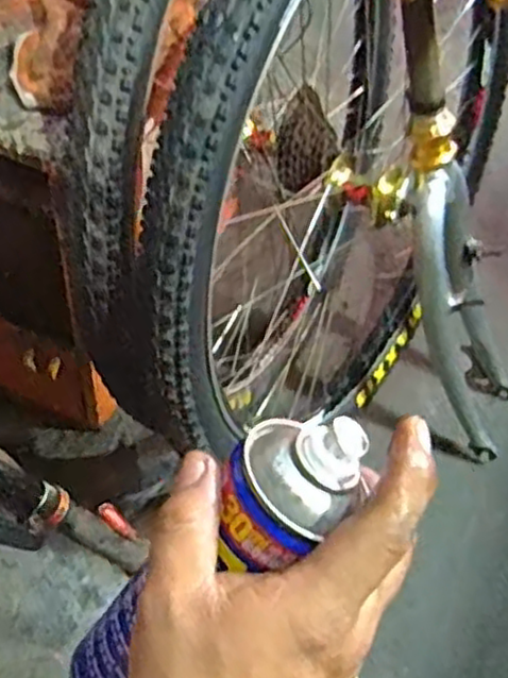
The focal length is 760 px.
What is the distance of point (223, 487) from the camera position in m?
0.311

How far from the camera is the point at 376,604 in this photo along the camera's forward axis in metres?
0.301

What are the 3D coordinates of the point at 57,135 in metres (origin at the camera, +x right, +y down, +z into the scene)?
(-0.154, -0.157, 0.586)

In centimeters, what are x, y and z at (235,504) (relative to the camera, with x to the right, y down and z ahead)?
(-0.8, 6.8, 30.6)

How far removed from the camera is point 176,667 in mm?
276

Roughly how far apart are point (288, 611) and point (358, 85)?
0.821 m

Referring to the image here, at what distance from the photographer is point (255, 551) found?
0.989 ft

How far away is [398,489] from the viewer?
286mm

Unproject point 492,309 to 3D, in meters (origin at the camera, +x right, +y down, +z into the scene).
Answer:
(0.336, -0.038, 1.114)

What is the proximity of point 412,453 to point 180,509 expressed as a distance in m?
0.094

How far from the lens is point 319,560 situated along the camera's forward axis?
0.285 m

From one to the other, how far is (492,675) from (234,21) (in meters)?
0.754

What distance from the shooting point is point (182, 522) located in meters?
0.296

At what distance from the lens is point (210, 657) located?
0.274 metres

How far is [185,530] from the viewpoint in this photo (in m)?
0.295

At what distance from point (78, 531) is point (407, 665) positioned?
0.502 metres
